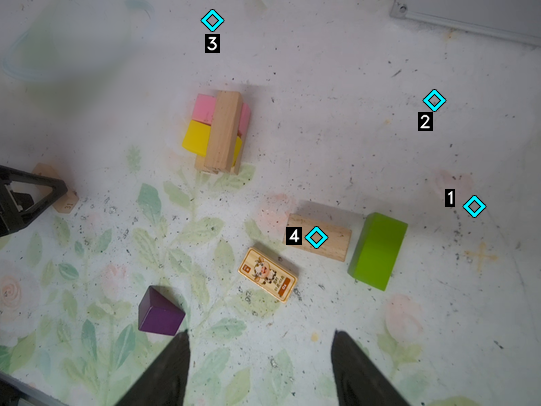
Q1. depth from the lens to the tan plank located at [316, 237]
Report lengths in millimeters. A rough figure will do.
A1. approx. 217 mm

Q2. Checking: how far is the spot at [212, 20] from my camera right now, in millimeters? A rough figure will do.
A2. approx. 302 mm

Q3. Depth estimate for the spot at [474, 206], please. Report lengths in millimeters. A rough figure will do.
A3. approx. 227 mm

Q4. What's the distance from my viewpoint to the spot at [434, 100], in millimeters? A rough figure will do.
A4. approx. 245 mm

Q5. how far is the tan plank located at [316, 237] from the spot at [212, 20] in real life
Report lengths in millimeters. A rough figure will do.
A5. approx. 290 mm

